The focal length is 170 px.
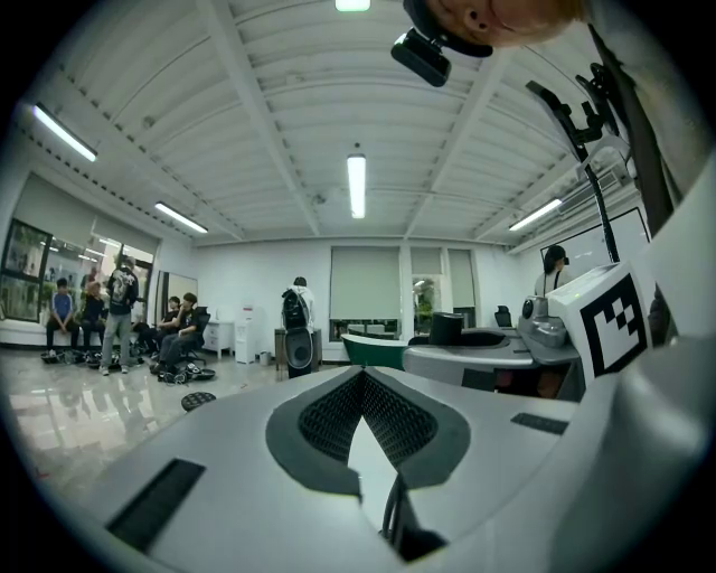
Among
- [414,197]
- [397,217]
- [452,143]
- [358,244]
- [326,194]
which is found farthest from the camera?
[358,244]

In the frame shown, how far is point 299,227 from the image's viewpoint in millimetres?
3566

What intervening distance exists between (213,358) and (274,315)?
1619mm

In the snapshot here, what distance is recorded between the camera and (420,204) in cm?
260.4

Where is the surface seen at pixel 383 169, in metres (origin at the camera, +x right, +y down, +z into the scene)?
(0.300, -1.543, 2.013)

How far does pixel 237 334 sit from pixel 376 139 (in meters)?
3.967

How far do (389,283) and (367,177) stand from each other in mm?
2244

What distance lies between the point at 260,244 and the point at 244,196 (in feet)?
5.054

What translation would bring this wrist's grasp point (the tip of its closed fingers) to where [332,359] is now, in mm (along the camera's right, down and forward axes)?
(-581, 1501, 3169)

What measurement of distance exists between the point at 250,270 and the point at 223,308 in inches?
45.61

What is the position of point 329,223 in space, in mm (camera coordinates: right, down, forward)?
(-666, -1300, 3458)

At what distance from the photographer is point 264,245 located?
3700 millimetres

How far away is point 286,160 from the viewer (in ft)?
5.491

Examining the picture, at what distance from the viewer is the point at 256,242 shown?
12.172ft

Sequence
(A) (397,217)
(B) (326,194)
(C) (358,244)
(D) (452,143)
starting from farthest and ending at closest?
1. (C) (358,244)
2. (A) (397,217)
3. (B) (326,194)
4. (D) (452,143)

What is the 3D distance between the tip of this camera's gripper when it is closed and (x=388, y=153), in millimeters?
2342

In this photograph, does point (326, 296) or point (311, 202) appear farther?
point (326, 296)

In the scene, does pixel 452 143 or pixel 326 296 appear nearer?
pixel 452 143

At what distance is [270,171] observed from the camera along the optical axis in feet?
6.286

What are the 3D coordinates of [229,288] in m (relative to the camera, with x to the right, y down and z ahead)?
(-3.156, 0.097, 3.494)

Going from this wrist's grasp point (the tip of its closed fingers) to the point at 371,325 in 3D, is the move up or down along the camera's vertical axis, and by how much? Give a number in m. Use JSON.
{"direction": "down", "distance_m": 0.837}

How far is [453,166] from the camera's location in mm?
1827

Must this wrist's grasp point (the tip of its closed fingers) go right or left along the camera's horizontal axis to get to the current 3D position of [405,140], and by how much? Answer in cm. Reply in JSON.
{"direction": "right", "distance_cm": 49.5}

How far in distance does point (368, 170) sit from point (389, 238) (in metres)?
1.964

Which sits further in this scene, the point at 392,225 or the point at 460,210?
the point at 392,225

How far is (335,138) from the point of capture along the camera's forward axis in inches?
59.85

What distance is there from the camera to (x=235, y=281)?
3.528 m
